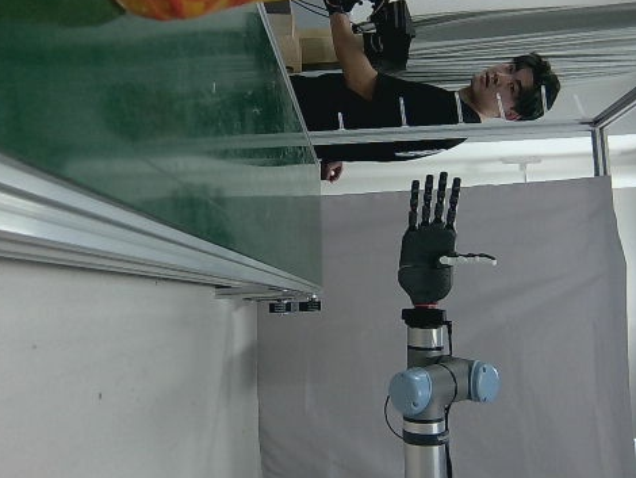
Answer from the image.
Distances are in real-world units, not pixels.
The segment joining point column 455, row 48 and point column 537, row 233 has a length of 142.4 cm.
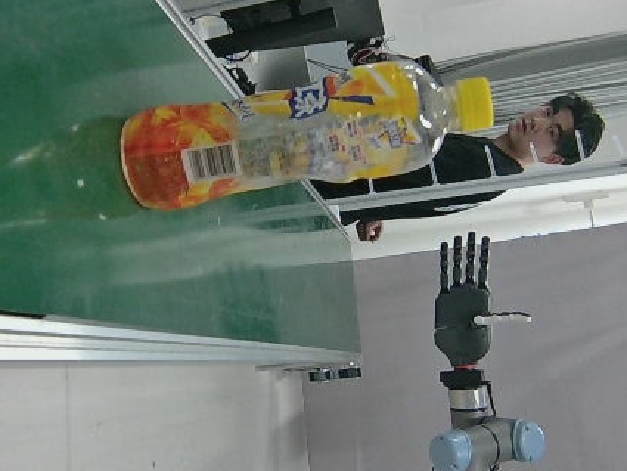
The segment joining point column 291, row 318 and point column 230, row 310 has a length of 26.4 cm.
